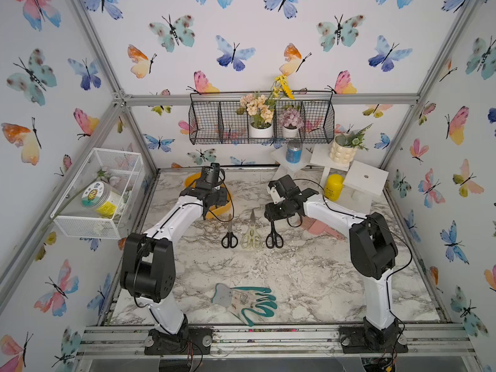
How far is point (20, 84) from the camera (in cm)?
59.2
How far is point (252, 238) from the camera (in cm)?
98.2
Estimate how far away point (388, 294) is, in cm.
59.2
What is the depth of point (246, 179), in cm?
120.5
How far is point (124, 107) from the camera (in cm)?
95.5
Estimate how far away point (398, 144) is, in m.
1.11
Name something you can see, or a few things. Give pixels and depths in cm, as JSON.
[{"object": "cream kitchen scissors", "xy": [252, 238], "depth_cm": 98.3}, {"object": "all-black scissors", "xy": [273, 239], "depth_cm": 98.3}, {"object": "black handled scissors", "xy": [230, 239], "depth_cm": 98.3}, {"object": "grey teal work glove", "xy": [238, 300], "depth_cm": 82.1}, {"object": "green lid jar", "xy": [94, 193], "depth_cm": 65.1}, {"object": "aluminium front rail", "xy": [96, 341], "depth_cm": 76.5}]
